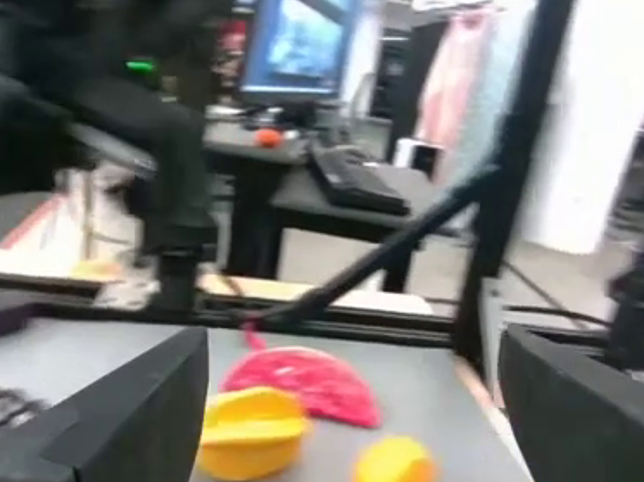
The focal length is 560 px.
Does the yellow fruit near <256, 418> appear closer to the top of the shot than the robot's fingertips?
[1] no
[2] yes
1
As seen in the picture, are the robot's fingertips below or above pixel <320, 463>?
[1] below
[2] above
2
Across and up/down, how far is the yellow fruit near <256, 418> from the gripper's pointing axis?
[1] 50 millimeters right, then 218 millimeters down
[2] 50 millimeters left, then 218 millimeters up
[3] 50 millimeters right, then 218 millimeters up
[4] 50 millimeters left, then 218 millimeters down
4
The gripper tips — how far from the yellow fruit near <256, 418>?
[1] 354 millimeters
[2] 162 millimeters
1
